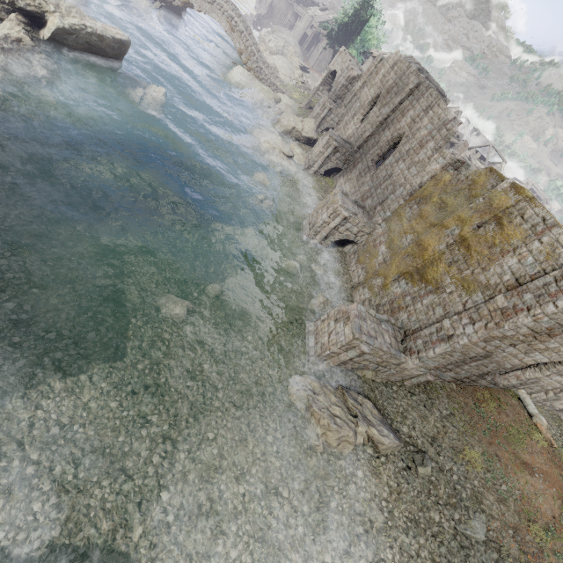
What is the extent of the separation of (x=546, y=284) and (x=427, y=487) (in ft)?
29.8

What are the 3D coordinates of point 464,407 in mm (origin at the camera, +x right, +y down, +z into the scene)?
(9286, 6422, 14320)

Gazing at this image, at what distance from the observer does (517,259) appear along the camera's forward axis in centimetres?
1104

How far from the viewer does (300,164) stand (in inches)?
1040

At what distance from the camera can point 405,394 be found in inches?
553

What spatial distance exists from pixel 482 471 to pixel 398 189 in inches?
609

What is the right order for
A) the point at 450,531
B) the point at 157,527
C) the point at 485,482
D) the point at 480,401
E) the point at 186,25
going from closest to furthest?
the point at 157,527 → the point at 450,531 → the point at 485,482 → the point at 480,401 → the point at 186,25

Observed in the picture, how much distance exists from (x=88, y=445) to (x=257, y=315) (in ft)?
26.0

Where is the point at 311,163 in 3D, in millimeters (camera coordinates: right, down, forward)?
(2766, -10784, 25656)

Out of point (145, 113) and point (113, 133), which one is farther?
point (145, 113)

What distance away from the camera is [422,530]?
34.3ft

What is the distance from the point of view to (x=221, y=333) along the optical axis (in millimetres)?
12273

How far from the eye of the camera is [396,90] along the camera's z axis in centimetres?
2361

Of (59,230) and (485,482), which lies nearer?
(59,230)

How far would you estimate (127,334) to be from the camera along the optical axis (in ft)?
33.6

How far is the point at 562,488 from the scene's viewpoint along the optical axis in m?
12.5

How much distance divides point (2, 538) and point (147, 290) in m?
7.70

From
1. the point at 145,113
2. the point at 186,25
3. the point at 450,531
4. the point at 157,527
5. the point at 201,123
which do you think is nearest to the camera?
the point at 157,527

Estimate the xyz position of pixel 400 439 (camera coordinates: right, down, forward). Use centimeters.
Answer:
(522, 692, 1234)

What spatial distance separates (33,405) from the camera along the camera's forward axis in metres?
7.68

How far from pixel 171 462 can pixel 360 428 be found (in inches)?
272

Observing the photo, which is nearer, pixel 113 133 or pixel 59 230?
pixel 59 230

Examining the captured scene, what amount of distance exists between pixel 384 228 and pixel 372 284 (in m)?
4.10
